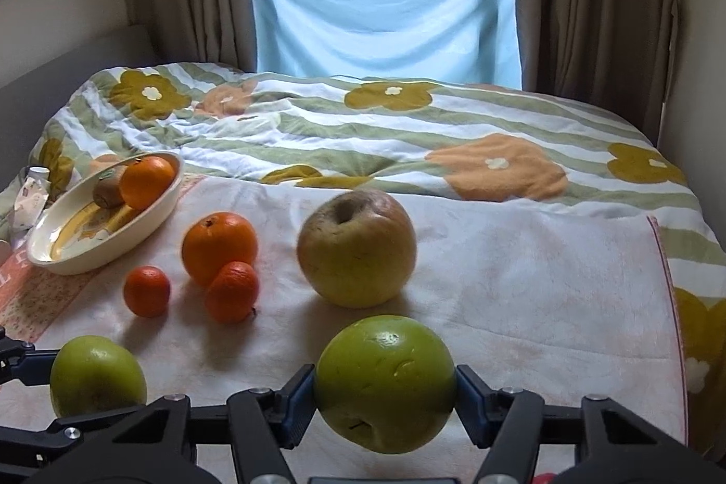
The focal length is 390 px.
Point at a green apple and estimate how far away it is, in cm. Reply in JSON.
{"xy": [384, 377], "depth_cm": 11.4}
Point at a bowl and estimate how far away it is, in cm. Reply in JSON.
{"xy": [75, 236], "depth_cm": 32.5}
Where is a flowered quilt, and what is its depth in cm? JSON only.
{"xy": [466, 142], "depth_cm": 82.0}
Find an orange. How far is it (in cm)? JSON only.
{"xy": [220, 238], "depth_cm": 24.4}
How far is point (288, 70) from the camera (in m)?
1.532
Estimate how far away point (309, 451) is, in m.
0.177
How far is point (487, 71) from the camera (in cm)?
133.9
